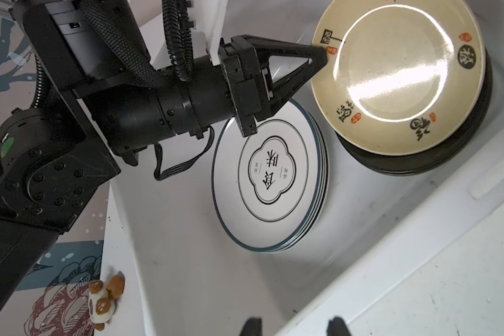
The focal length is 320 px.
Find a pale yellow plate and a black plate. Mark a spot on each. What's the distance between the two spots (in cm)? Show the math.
Pale yellow plate: at (398, 83), depth ≈ 29.8 cm
Black plate: at (417, 162), depth ≈ 29.2 cm
Difference across the image ≈ 7.0 cm
Depth difference = 29.8 − 29.2 = 0.6 cm
Distance = √(difference across the image² + depth difference²) = √(7.0² + 0.6²) = 7.0 cm
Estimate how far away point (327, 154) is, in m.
0.35
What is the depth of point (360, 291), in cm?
17.8
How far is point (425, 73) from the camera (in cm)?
28.4
